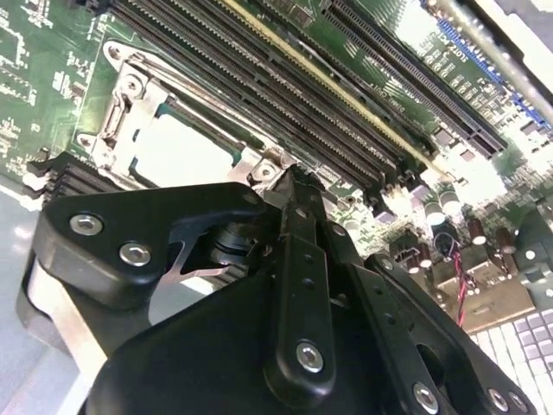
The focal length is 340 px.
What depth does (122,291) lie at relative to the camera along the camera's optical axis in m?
0.066

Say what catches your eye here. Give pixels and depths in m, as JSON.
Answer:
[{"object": "cpu", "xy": [182, 156], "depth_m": 0.163}, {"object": "cover", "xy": [130, 117], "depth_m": 0.155}]

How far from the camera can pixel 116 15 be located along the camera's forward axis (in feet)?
0.425

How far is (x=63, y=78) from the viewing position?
6.07 inches

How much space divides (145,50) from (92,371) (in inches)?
4.80

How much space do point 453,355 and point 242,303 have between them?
0.190ft

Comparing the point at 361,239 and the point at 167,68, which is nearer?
the point at 167,68

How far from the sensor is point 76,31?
0.456ft

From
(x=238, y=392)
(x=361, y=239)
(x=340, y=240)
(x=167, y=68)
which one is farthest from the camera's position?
(x=361, y=239)

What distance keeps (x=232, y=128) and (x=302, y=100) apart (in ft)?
0.114

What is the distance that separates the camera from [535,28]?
55mm

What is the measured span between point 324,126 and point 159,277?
10.1 centimetres

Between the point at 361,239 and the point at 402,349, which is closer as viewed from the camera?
the point at 402,349

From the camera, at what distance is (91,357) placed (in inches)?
2.50

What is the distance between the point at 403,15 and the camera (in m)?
0.117

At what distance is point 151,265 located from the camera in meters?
0.070

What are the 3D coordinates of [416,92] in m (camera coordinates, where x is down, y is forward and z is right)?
(-0.041, 0.124, 0.052)

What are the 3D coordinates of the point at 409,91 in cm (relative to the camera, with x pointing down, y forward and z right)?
(-4.5, 13.4, 5.3)
